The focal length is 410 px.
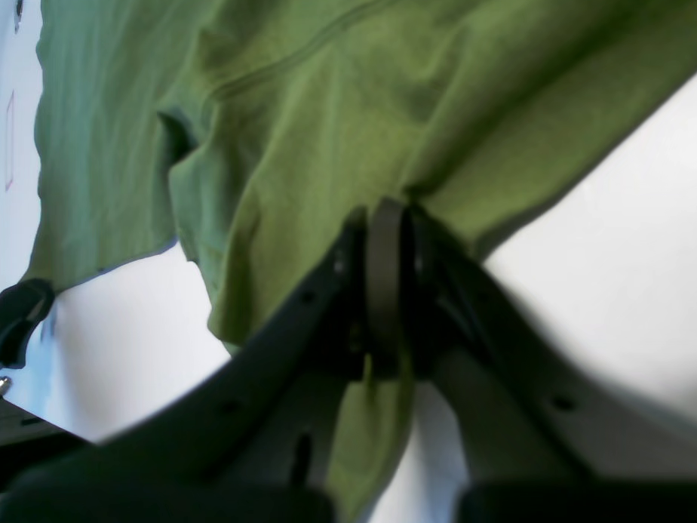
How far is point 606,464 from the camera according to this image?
0.151 feet

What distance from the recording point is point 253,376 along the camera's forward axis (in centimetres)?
6.7

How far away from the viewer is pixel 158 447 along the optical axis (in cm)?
5.5

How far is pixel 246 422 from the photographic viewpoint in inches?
2.31

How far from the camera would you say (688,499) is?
0.115 ft

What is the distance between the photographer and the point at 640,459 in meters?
0.046

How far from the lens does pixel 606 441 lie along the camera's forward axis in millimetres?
49
